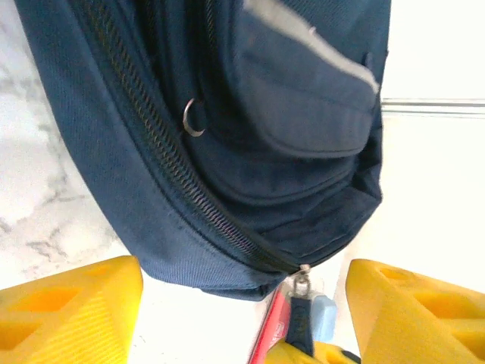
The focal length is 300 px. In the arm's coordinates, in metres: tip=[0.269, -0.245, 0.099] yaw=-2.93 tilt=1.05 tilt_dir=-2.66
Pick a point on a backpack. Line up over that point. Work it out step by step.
Backpack: pixel (220, 123)
Where the gripper would land: (175, 248)
Error right in the image ~ 0.031 m
Error up in the image ~ 0.043 m
Image right, in the arm's axes = (cos(yaw), sin(yaw)) = (cos(-2.93), sin(-2.93)) = (-0.978, -0.210)
Image up, in the arm's axes = (-sin(yaw), cos(yaw)) = (0.210, -0.978)
Move = error right * image right + error up * image up = 0.031 * (-0.978, -0.210) + 0.043 * (0.210, -0.978) = (-0.021, -0.049) m
Target = tip + move = (0.269, -0.245) + (-0.021, -0.049) = (0.248, -0.294) m
Distance to move = sqrt((-0.021)**2 + (-0.049)**2) = 0.053 m
Lined up before the move (within 0.02 m)? 0.053 >= 0.02, so no
